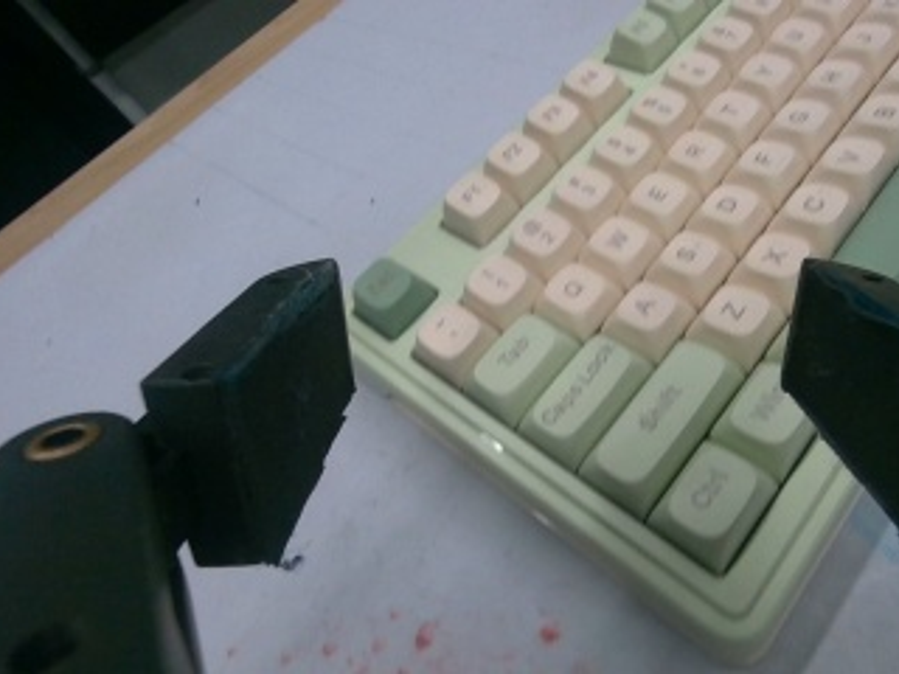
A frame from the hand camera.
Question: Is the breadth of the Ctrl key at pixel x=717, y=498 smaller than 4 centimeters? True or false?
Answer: true

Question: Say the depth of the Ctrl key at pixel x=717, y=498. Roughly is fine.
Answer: 12 centimeters from the camera.

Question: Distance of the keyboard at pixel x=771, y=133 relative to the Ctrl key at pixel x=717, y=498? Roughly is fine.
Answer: Approximately 11 centimeters.

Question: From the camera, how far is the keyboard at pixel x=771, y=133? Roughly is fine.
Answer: It's about 17 centimeters away.

